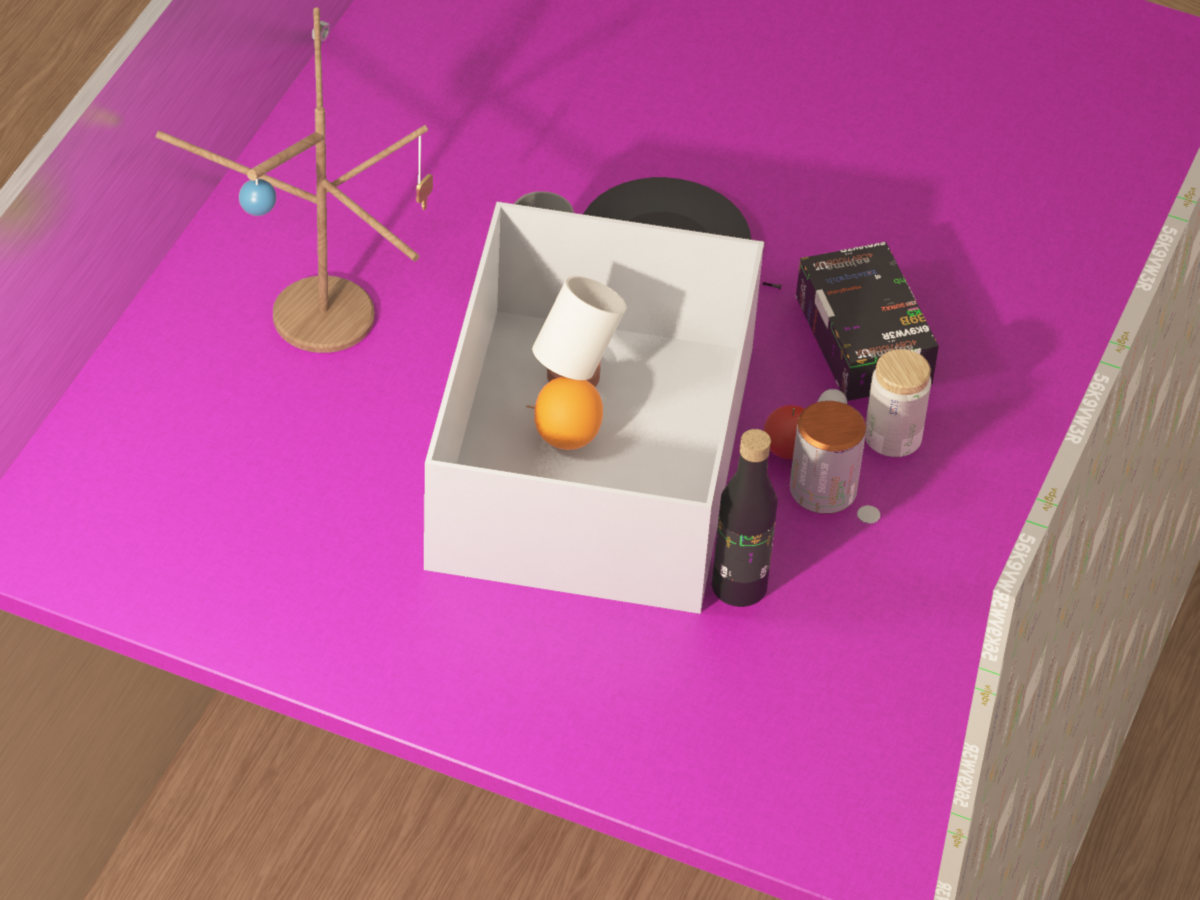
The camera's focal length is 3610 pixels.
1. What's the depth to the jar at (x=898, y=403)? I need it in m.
3.94 metres
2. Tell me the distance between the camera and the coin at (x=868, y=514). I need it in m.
3.95 metres
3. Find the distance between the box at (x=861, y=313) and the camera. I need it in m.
4.07 metres
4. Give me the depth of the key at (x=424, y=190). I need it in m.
4.03 metres
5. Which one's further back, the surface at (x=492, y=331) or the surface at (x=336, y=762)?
the surface at (x=336, y=762)
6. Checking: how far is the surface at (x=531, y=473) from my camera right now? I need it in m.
3.97 metres
